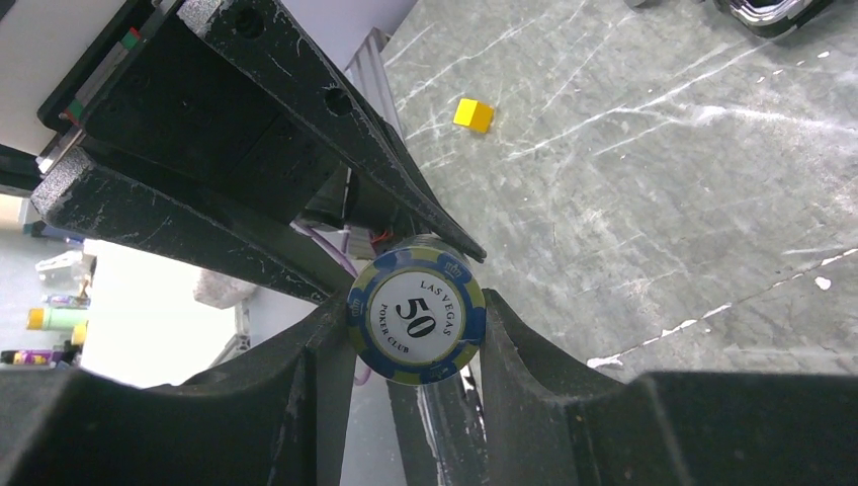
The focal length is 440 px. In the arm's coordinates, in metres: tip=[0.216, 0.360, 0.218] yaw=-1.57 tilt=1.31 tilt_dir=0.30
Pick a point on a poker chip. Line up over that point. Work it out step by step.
Poker chip: pixel (415, 321)
Spot straight below the gripper: (669, 335)
Offset right in the picture ≈ 0.016 m (as if seen from straight overhead; perspective puts the point's pixel left of the landing spot)
Offset up in the picture ≈ -0.011 m (as if seen from straight overhead; perspective puts the point's pixel above the landing spot)
Picture right, in the arm's axes = (cos(yaw), sin(yaw)) = (cos(-1.57), sin(-1.57)) = (0.001, -1.000)
Picture up, in the arm's axes = (-sin(yaw), cos(yaw)) = (1.000, 0.001)
Move = offset right × picture right + offset up × picture up = 0.016 × (0.001, -1.000) + (-0.011) × (1.000, 0.001) = (-0.011, -0.016) m
New position = tip + move = (0.216, 0.360) + (-0.011, -0.016) = (0.205, 0.344) m
Distance to move = √((-0.011)² + (-0.016)²) = 0.019 m
Lined up before the move (within 0.02 m)? 0.019 < 0.02, so yes
